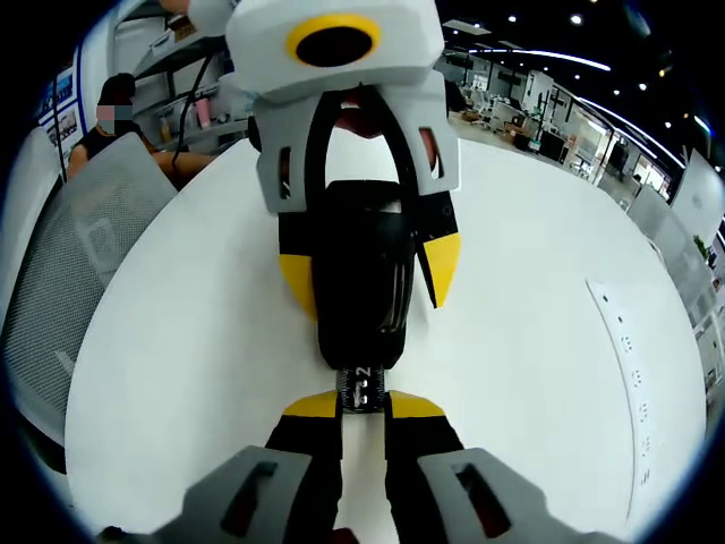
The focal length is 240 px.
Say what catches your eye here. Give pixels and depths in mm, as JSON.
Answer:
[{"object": "blade", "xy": [363, 389], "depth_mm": 113}]

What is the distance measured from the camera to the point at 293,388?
0.127 m

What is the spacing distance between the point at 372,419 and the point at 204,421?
4.13 inches

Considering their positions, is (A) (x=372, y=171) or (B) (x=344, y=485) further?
(A) (x=372, y=171)

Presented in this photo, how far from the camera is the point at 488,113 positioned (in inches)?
133.56

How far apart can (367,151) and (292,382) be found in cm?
36.3

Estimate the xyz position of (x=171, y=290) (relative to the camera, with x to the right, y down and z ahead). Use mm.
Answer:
(-178, 10, 165)

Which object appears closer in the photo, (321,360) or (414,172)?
(414,172)

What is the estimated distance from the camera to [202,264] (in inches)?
7.34

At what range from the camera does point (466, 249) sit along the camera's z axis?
0.209 metres

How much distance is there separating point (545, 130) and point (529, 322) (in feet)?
15.921

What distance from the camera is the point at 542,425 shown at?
0.107 meters

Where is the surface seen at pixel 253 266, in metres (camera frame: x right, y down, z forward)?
(-0.096, -0.011, 0.187)

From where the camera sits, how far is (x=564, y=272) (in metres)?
0.200

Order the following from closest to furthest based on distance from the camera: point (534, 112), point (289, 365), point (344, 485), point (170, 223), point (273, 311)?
point (344, 485)
point (289, 365)
point (273, 311)
point (170, 223)
point (534, 112)

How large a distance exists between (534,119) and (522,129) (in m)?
0.359

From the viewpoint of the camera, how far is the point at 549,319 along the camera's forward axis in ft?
0.531

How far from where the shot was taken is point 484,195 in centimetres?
28.6
